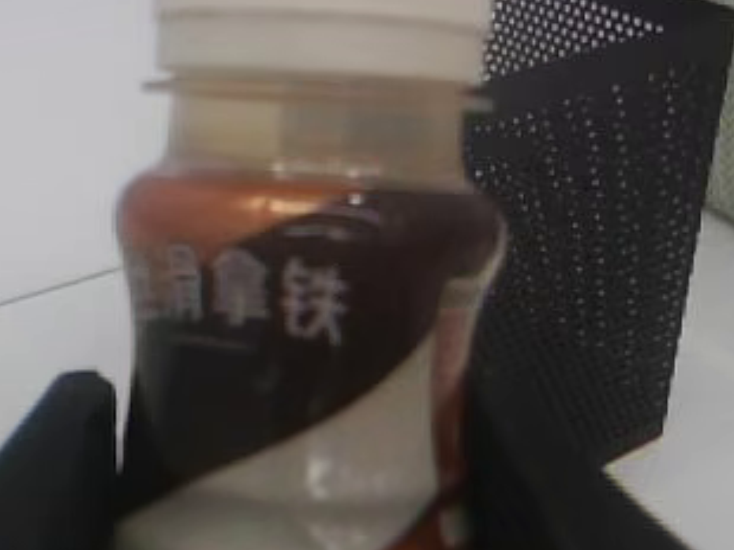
So how far away from us is the bottle at (x=316, y=337) in this picture?
9.0 cm

I want the one farther from the camera, pixel (x=221, y=347) or pixel (x=612, y=257).
pixel (x=612, y=257)

How far apart, point to point, are pixel (x=725, y=399) and the bottle at (x=316, y=337)?
24.2 cm

